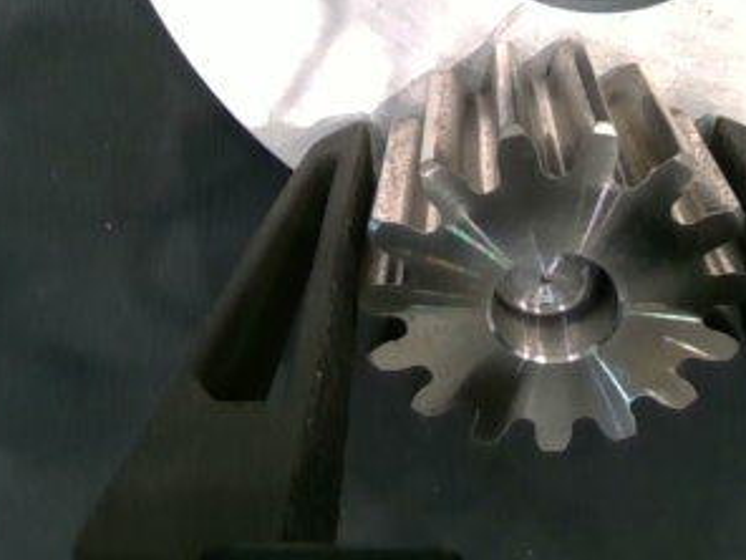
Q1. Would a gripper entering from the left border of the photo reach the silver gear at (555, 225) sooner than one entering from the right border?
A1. no

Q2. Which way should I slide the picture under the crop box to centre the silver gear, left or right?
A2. left

